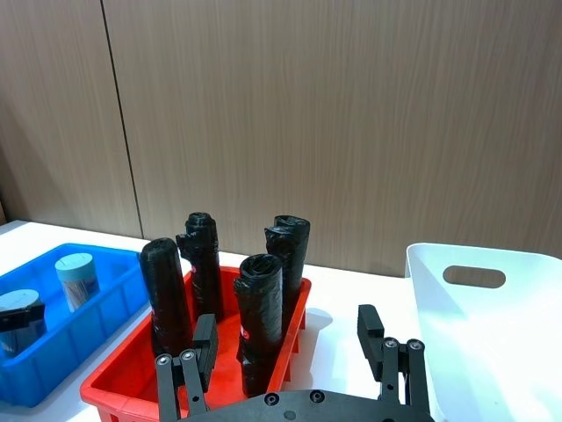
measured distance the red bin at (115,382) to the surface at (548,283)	52.4cm
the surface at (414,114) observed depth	50.8cm
